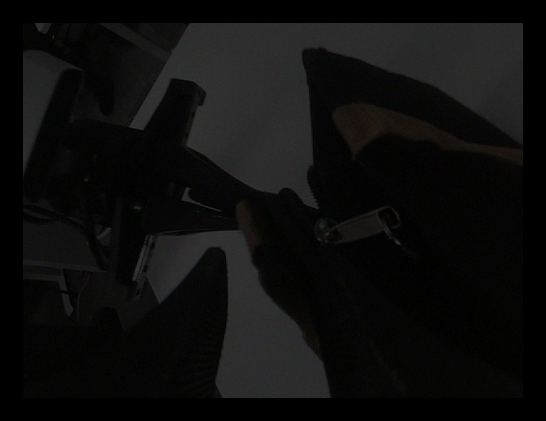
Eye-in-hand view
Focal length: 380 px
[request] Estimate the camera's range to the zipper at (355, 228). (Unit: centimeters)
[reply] 13
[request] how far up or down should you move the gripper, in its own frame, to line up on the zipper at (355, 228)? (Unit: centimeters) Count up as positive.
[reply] 1
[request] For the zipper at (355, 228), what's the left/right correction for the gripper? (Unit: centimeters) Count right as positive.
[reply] 3
